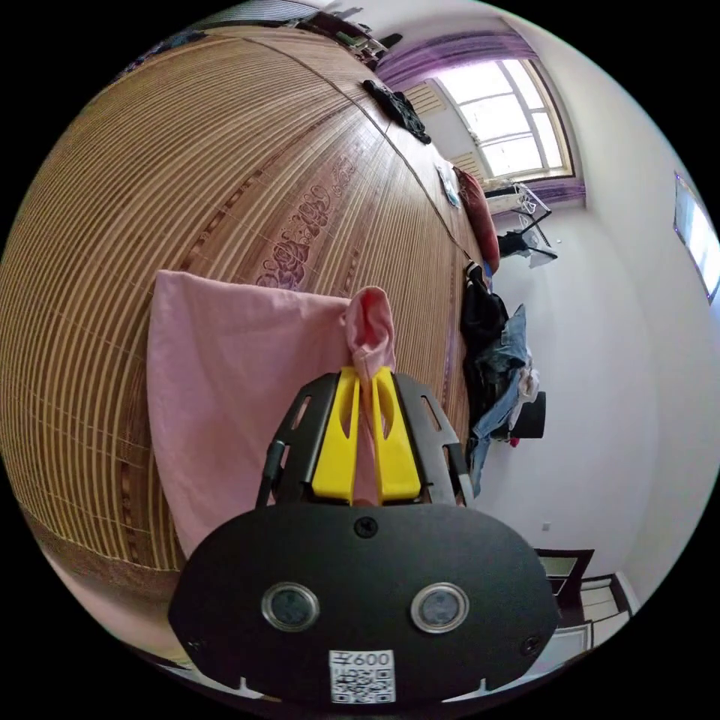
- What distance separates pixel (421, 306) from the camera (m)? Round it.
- 0.98 m.
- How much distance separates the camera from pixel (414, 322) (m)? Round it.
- 0.91 m.
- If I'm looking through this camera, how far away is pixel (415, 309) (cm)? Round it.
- 93 cm.
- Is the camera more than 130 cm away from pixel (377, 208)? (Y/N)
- N.
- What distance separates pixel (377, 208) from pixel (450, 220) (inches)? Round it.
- 44 in.
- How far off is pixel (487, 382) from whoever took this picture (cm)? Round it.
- 139 cm.
